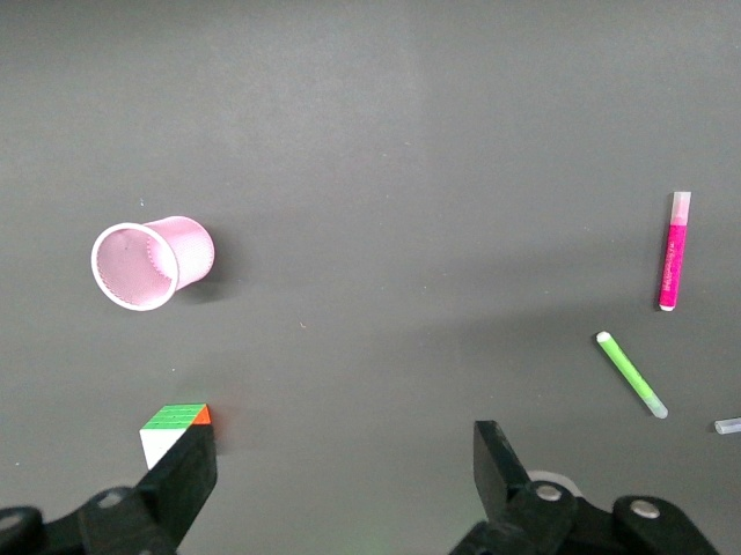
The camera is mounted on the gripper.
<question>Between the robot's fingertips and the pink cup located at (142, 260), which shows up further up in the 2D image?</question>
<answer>the pink cup located at (142, 260)</answer>
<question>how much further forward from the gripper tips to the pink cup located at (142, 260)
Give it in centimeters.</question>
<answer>35.2 cm</answer>
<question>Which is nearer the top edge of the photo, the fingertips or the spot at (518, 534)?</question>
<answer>the fingertips</answer>
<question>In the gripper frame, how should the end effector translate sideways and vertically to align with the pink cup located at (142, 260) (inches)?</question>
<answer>10.0 in left, 2.2 in up</answer>
